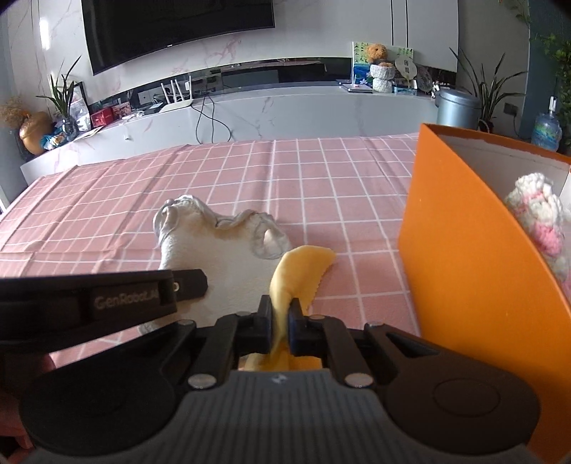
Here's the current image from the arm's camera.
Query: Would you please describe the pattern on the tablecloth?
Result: The tablecloth has a pink and white checked pattern.
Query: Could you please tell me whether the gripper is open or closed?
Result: It looks closed.
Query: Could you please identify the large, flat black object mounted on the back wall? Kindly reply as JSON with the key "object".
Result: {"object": "television"}
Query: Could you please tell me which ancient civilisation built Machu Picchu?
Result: Machu Picchu was built by the Inca civilisation.
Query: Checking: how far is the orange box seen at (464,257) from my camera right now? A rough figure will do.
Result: 116 millimeters
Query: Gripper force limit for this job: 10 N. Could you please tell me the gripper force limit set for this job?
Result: The gripper force limit for this job is 10 N.
